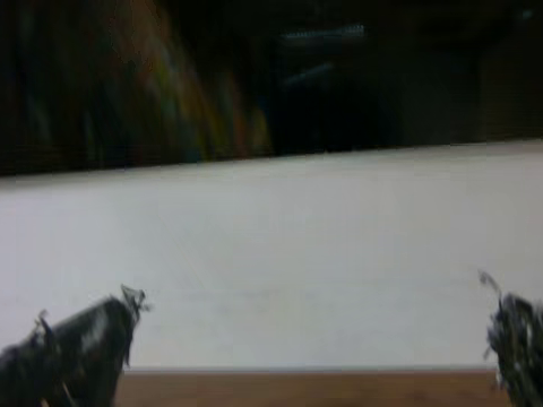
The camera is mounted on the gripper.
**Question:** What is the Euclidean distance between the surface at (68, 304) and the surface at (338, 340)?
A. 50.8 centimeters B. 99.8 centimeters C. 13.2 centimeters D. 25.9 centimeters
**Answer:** A. 50.8 centimeters

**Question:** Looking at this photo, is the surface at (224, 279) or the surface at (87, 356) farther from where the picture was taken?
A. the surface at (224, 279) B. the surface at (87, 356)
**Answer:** A. the surface at (224, 279)

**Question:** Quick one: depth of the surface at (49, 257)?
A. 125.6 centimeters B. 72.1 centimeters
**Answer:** B. 72.1 centimeters

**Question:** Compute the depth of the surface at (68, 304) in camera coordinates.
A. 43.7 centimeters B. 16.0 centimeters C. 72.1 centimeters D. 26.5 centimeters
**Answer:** C. 72.1 centimeters

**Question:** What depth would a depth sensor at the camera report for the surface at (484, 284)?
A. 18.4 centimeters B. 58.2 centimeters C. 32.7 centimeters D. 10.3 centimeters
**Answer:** B. 58.2 centimeters

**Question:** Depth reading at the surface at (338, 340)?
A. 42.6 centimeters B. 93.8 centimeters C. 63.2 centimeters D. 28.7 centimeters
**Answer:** C. 63.2 centimeters

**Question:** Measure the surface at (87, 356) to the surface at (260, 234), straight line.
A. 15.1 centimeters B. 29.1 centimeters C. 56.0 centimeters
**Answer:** C. 56.0 centimeters

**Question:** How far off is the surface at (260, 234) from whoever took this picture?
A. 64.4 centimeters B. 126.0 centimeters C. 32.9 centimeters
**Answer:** A. 64.4 centimeters

